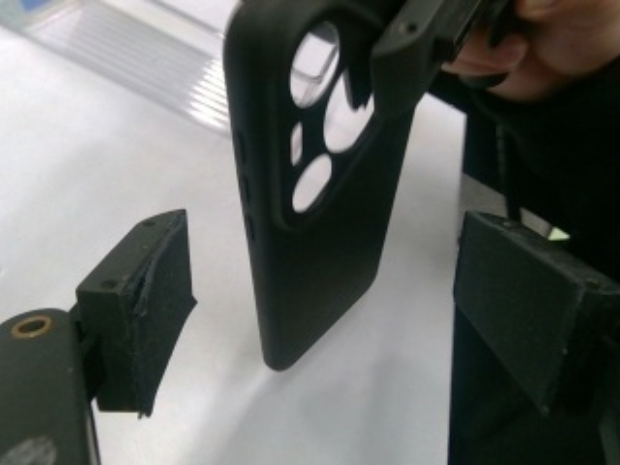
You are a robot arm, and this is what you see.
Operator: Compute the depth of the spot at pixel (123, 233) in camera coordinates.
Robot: approx. 23.2 centimetres
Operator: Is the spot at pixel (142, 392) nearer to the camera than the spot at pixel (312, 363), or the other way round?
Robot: the spot at pixel (142, 392)
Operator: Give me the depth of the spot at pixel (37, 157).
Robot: approx. 23.9 centimetres
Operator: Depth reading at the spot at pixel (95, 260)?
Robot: approx. 21.6 centimetres
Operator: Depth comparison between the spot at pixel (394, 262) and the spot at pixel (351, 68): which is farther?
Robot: the spot at pixel (394, 262)
